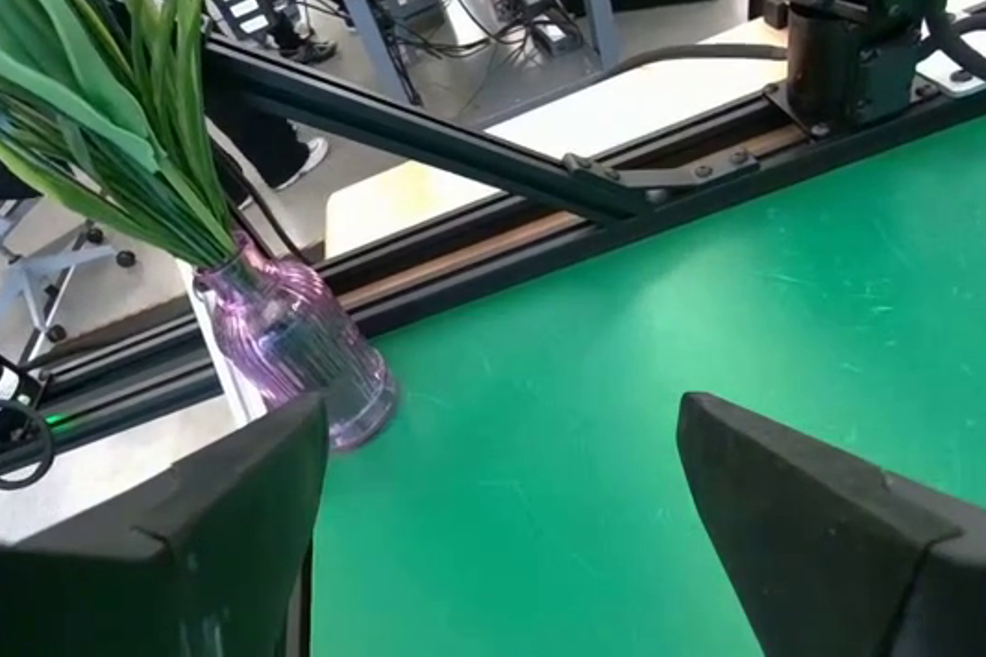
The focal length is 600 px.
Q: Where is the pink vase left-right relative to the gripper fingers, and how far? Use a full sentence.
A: With respect to the gripper tips, the lateral displacement of the pink vase is 0.087 meters left.
